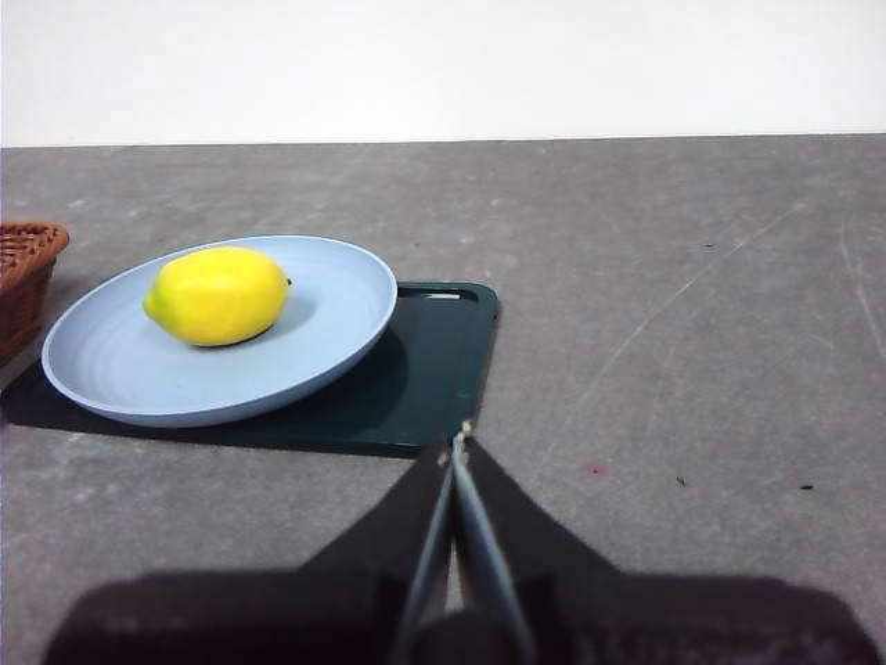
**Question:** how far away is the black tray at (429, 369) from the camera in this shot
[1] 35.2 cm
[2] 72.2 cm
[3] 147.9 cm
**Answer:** 1

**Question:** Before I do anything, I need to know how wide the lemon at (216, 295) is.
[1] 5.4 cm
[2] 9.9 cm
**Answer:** 1

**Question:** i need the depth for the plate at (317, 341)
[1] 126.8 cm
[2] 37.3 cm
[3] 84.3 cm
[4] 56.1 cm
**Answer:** 2

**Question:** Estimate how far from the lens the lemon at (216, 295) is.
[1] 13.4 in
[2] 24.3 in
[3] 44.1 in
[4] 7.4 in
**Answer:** 1

